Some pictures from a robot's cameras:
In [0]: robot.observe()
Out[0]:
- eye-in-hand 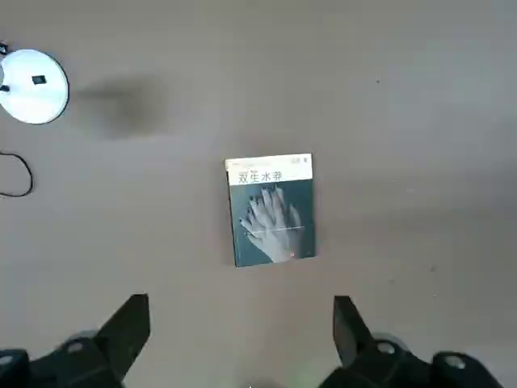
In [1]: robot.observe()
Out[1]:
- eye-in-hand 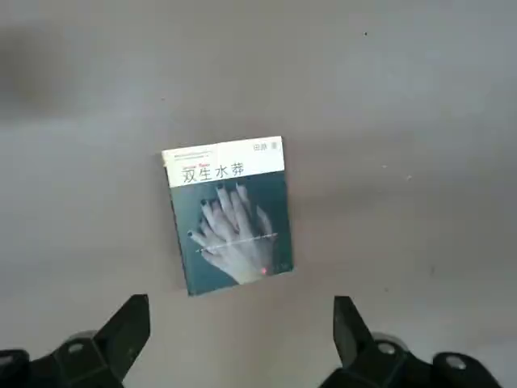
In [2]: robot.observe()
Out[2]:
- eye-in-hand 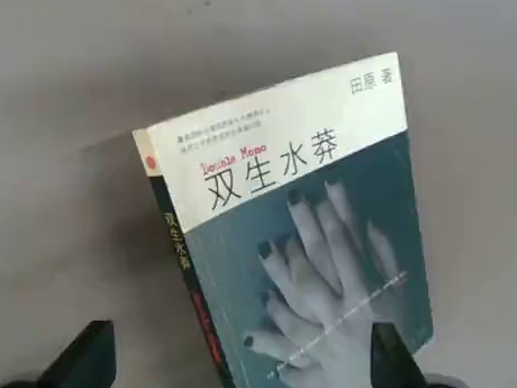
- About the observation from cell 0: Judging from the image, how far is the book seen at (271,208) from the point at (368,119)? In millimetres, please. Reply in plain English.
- The book seen at (271,208) and the point at (368,119) are 255mm apart.
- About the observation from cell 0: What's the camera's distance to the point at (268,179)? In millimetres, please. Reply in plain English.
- The depth at the point at (268,179) is 605mm.
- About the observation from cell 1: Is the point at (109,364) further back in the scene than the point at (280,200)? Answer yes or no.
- no
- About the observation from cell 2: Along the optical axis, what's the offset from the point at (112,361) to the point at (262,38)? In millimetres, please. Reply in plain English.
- Relative to the point at (112,361), the point at (262,38) is further back by 98mm.
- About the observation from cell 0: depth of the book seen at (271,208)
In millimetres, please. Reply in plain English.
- The depth of the book seen at (271,208) is 613mm.
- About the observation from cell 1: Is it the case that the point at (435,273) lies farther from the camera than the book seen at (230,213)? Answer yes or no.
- yes
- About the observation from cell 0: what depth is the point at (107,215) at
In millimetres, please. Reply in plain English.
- The point at (107,215) sits 650mm from the camera.
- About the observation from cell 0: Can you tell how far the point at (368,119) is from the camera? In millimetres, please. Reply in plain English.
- The image puts the point at (368,119) at a depth of 604mm.
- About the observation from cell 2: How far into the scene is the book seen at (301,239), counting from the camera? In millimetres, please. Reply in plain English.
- In camera coordinates, the book seen at (301,239) has a depth of 241mm.
